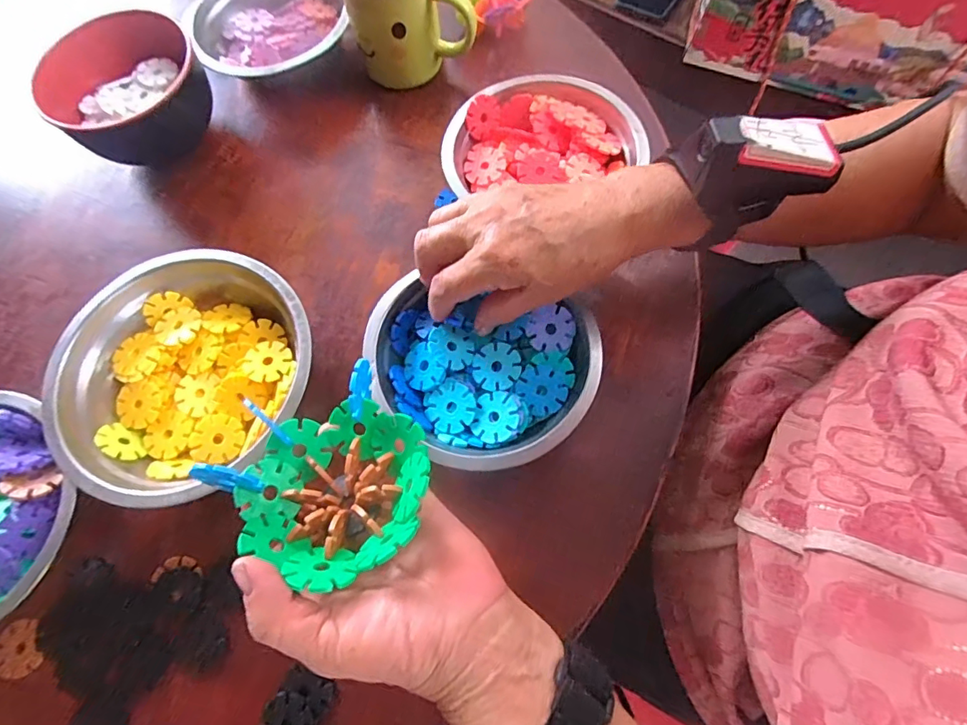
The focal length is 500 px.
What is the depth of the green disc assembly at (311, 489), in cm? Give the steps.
Opposite edges: (236, 550), (423, 430)
Physical span: about 10.7 cm
Apparent span = sqrt((423 - 236)^2 + (550 - 430)^2) = 222 px
Distance from the camera = focal length * physical span / apparent span = 500 * 10.7 / 222 = 24.1 cm
